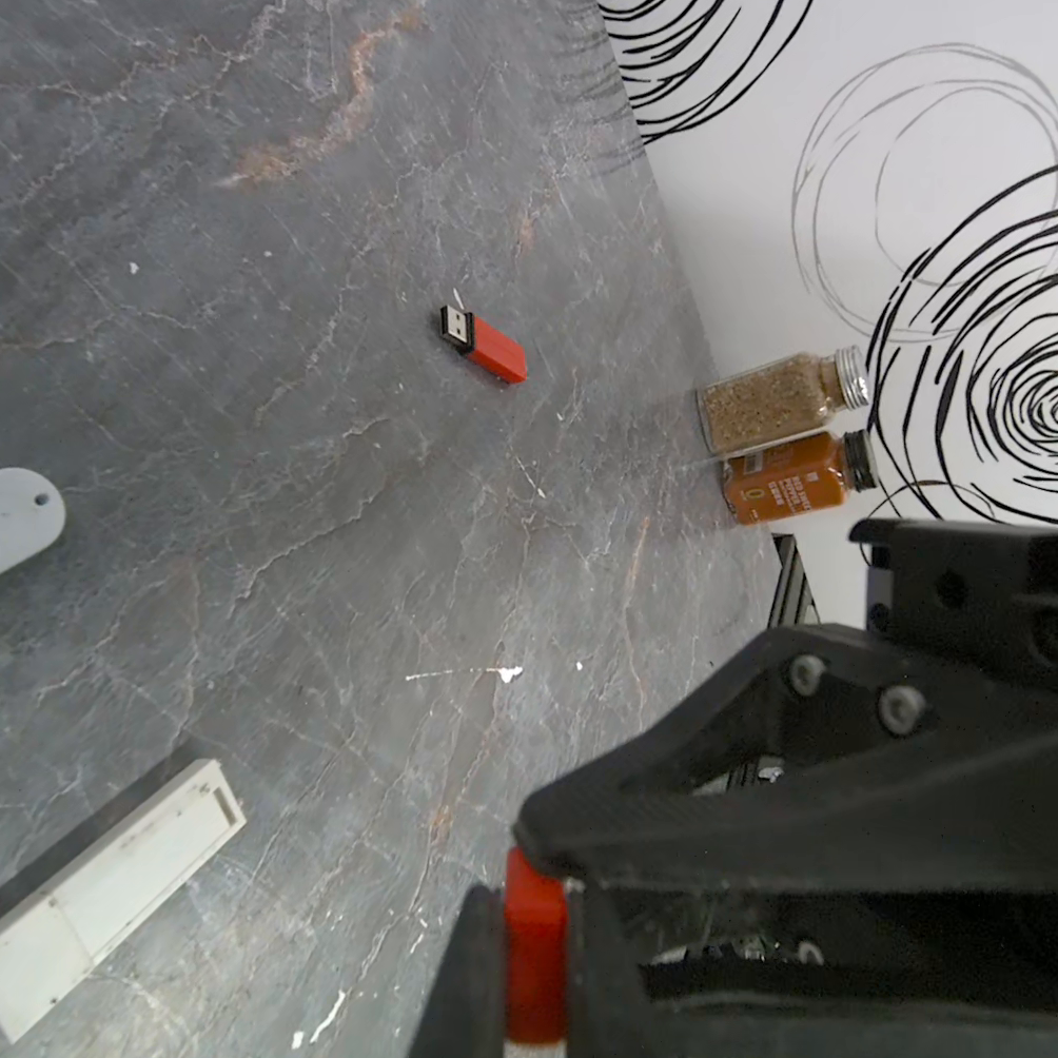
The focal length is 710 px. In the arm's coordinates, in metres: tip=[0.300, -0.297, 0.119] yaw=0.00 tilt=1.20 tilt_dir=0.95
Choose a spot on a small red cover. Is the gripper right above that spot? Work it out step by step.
Small red cover: at (533, 940)
Where the gripper would land: (122, 884)
Error right in the picture ≈ -0.008 m (measured parallel to the ground, though from here the point appears right of the landing spot)
Error up in the picture ≈ -0.002 m
Picture right, in the arm's axes = (cos(yaw), sin(yaw)) = (cos(0.00), sin(0.00)) = (1.000, 0.000)
Picture up, in the arm's axes = (-sin(yaw), cos(yaw)) = (0.000, 1.000)
Move = error right × picture right + error up × picture up = -0.008 × (1.000, 0.000) + (-0.002) × (0.000, 1.000) = (-0.008, -0.002) m
New position = tip + move = (0.300, -0.297) + (-0.008, -0.002) = (0.292, -0.299) m
Distance to move = √((-0.008)² + (-0.002)²) = 0.008 m
Lined up (within 0.02 m)? 0.008 < 0.02, so yes
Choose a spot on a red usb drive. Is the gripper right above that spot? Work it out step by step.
Red usb drive: at (487, 348)
Where the gripper would land: (122, 884)
Error right in the picture ≈ 0.112 m
Error up in the picture ≈ 0.187 m
Picture right, in the arm's axes = (cos(yaw), sin(yaw)) = (cos(0.00), sin(0.00)) = (1.000, 0.000)
Picture up, in the arm's axes = (-sin(yaw), cos(yaw)) = (0.000, 1.000)
Move = error right × picture right + error up × picture up = 0.112 × (1.000, 0.000) + 0.187 × (0.000, 1.000) = (0.112, 0.187) m
New position = tip + move = (0.300, -0.297) + (0.112, 0.187) = (0.412, -0.110) m
Distance to move = √(0.112² + 0.187²) = 0.218 m
Lined up (within 0.02 m)? 0.218 ≥ 0.02, so no
